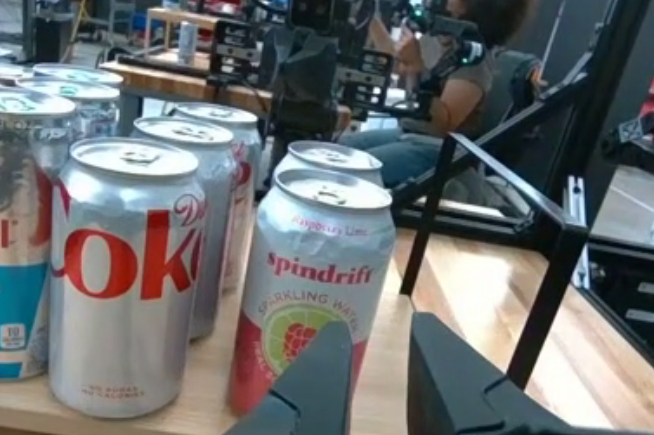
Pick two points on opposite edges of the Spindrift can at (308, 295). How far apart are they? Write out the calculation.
Actual span ≈ 6.5 cm
Edges: (245, 284), (377, 307)
Apparent span = √((377 − 245)² + (307 − 284)²) = 134 px
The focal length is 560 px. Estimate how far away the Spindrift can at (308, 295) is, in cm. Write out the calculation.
Depth = focal length × actual span ÷ apparent span = 560 × 6.5 ÷ 134 = 27.2 cm
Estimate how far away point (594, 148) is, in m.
0.730
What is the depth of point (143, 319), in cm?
25.8
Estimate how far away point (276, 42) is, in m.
0.542
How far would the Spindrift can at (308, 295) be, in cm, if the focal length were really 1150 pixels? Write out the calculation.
Depth = focal length × actual span ÷ apparent span = 1150 × 6.5 ÷ 134 = 55.8 cm
